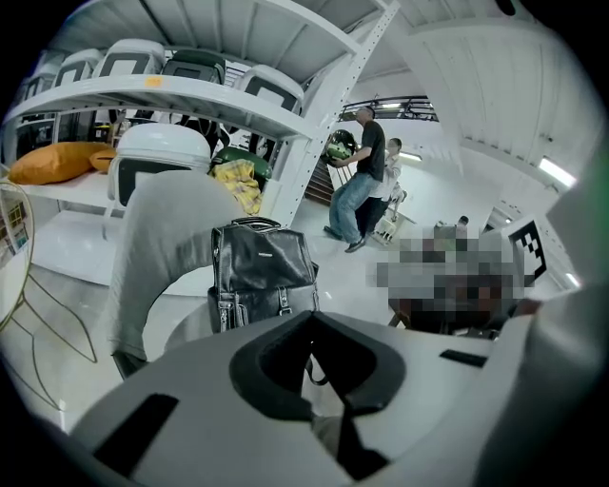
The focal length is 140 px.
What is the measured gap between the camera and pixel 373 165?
1477mm

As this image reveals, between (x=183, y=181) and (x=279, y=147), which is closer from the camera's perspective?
(x=183, y=181)

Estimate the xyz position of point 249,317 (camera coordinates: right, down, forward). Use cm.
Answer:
(-11.1, 14.5, 25.4)

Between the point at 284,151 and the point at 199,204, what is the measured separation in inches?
31.32

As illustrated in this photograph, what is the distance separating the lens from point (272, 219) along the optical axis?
0.650 m

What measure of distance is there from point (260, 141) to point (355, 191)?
46.67 inches

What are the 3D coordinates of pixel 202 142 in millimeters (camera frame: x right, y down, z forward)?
(-316, -310, 326)

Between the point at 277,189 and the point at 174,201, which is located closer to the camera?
the point at 174,201

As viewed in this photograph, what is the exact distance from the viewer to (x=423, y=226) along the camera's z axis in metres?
3.106

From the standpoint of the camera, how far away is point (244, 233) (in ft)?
1.017

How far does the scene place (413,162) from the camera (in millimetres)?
3093

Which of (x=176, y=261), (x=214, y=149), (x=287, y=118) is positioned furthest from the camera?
(x=214, y=149)

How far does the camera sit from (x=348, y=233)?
5.951ft

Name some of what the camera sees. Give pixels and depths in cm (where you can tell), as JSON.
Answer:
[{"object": "bag", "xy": [262, 272], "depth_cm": 30.6}, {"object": "chair", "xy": [157, 242]}]

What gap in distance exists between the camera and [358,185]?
1.601 m

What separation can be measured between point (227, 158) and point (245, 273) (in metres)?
0.533

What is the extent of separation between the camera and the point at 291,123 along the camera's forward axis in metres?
0.391

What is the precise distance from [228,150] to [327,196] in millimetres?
3488
